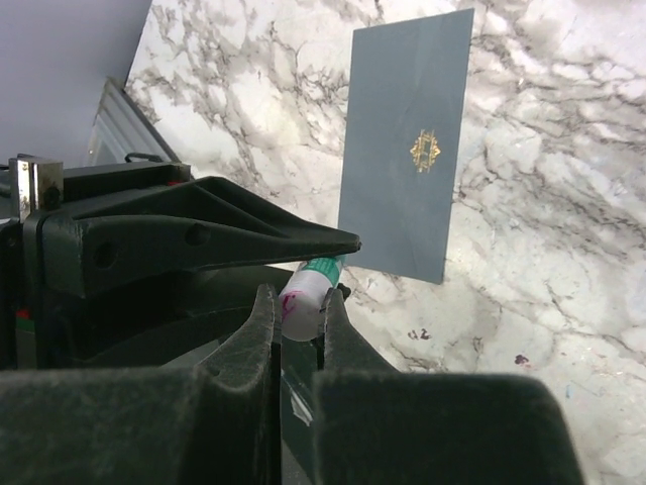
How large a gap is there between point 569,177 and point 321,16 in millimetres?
276

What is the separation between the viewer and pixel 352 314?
39.8 cm

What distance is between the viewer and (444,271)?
337mm

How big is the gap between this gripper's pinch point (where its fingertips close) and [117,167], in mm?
93

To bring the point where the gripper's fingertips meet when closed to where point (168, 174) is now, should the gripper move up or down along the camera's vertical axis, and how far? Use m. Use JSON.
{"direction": "up", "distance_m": 0.051}

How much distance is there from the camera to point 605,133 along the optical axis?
10.31 inches

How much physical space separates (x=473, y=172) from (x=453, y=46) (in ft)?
0.335

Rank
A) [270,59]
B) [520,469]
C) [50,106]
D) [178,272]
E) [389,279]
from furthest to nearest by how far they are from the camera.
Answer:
[50,106] → [270,59] → [389,279] → [178,272] → [520,469]

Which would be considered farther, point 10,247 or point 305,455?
point 305,455

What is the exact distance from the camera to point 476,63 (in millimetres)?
307

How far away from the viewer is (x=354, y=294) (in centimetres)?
39.4

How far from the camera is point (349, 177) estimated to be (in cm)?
38.4

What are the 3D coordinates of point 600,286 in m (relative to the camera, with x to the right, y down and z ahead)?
(0.190, 0.028, 0.271)

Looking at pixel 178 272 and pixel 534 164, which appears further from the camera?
pixel 534 164

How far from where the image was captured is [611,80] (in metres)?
0.258

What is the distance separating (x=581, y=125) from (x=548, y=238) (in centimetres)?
8.1

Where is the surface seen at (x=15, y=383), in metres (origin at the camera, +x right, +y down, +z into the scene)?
(-0.027, 0.012, 0.034)

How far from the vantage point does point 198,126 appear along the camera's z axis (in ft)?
1.712

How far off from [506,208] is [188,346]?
0.254 metres

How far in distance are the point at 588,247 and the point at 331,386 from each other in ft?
0.970

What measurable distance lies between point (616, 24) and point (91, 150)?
0.765m

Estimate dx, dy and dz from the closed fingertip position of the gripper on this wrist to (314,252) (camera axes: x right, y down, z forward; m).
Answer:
(0.001, -0.017, 0.022)

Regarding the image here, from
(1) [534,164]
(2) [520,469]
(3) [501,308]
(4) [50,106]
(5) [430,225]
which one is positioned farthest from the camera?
(4) [50,106]

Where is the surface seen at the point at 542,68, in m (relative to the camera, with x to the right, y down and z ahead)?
(0.155, -0.127, 0.281)

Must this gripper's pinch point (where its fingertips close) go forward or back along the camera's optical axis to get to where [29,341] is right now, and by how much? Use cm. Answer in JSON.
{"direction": "back", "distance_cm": 3.5}

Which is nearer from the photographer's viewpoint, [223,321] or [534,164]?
[223,321]

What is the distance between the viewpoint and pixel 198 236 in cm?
14.1
